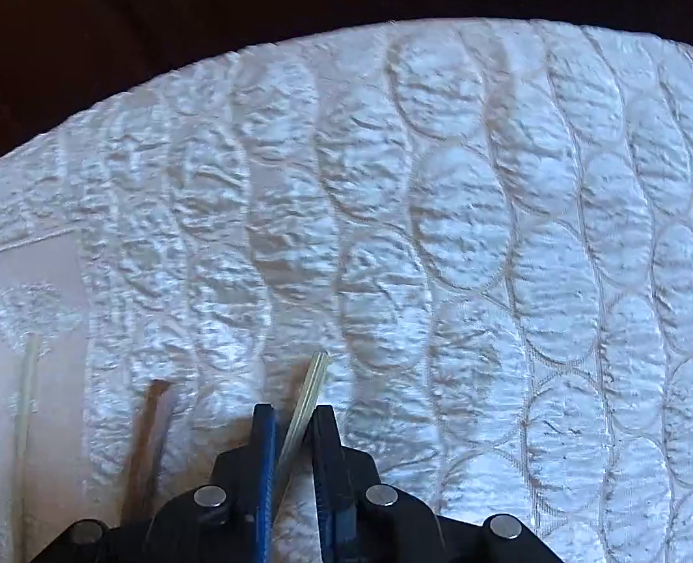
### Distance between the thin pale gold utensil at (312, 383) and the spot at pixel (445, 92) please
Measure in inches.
roughly 4.1 in

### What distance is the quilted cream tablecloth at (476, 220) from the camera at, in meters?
roughly 0.122 m

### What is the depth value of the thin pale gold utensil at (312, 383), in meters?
roughly 0.123 m

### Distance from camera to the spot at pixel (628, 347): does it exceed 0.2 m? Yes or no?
no

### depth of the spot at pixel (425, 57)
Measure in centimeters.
roughly 12.2 cm

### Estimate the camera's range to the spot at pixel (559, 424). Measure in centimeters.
roughly 10.7 cm

